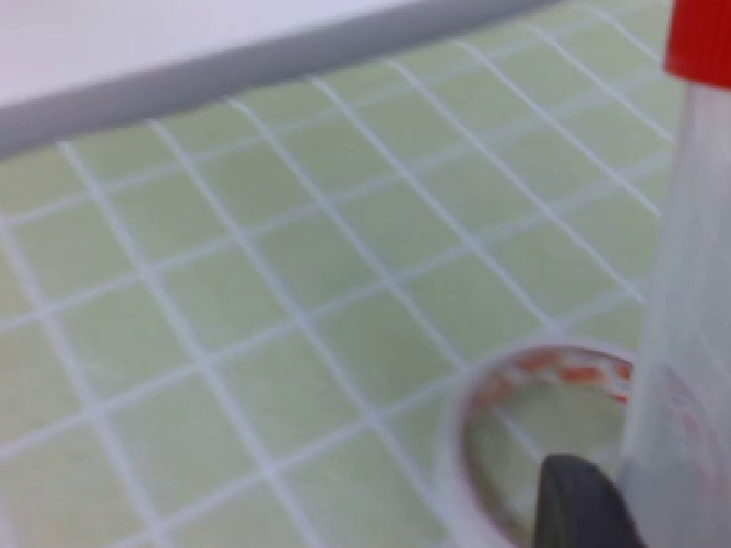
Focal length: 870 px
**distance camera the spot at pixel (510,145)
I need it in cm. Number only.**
39.2

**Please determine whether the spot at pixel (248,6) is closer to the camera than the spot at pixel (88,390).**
No

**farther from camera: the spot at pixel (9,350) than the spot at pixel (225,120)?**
No

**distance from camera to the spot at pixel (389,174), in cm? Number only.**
37.4

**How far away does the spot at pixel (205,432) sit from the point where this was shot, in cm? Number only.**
28.7

